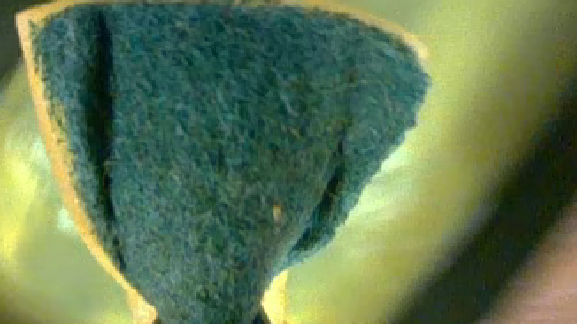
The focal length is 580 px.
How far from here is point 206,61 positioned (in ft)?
0.246

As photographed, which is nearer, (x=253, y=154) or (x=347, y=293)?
(x=253, y=154)

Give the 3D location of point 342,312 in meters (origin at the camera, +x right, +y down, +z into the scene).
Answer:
(0.020, 0.058, 0.231)

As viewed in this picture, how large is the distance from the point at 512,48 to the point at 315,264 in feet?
0.352

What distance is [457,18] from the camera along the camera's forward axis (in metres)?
0.212

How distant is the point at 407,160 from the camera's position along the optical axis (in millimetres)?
221

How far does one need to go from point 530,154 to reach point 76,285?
177mm

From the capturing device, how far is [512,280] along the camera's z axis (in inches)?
9.49

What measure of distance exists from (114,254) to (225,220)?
0.055 feet

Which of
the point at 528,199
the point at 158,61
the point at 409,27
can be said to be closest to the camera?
the point at 158,61

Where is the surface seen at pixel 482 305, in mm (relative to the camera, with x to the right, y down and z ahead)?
(76, 56, 241)

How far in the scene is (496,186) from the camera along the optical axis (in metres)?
0.228

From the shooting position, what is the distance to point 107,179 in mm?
77

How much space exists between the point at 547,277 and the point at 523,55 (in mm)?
89

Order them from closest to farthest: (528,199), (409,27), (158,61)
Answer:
(158,61) < (409,27) < (528,199)

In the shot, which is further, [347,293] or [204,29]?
[347,293]

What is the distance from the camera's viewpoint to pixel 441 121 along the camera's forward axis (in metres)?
0.219

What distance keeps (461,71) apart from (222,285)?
16.5 centimetres

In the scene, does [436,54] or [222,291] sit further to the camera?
[436,54]

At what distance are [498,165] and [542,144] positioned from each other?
1.8 cm

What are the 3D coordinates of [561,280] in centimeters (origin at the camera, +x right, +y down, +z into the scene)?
(10.7, 4.7, 24.5)

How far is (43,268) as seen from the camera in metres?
0.210

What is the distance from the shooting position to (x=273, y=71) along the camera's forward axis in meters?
0.077
